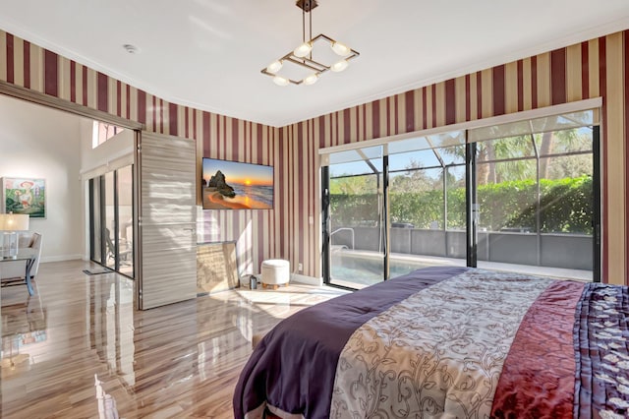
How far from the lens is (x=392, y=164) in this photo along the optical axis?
430cm

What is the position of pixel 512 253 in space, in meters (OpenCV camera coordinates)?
(2.16, 0.48, 3.37)

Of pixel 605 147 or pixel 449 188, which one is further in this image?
pixel 449 188

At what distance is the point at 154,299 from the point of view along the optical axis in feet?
13.0

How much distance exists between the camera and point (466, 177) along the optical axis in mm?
3602

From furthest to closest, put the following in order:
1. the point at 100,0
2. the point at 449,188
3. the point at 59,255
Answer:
the point at 59,255, the point at 449,188, the point at 100,0

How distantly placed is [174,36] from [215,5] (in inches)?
26.4

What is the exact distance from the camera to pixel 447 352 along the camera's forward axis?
3.50 ft

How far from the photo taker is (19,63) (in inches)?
108

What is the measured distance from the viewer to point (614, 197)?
2.72m

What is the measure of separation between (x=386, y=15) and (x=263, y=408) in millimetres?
2832

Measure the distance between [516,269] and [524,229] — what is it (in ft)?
1.45

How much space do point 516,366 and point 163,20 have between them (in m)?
3.20

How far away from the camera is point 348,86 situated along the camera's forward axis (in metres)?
3.91

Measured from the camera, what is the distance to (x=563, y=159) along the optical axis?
304 cm

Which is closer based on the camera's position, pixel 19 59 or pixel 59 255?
pixel 19 59

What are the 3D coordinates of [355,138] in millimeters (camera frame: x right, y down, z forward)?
(607, -1060, 4586)

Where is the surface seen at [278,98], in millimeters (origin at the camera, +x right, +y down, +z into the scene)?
(-509, -1569, 4375)

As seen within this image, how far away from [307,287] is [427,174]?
2.52 meters

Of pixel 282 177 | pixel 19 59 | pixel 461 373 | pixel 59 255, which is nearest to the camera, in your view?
pixel 461 373

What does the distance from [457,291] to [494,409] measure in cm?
106

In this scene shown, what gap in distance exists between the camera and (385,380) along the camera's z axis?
107cm

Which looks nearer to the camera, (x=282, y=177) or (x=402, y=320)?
(x=402, y=320)
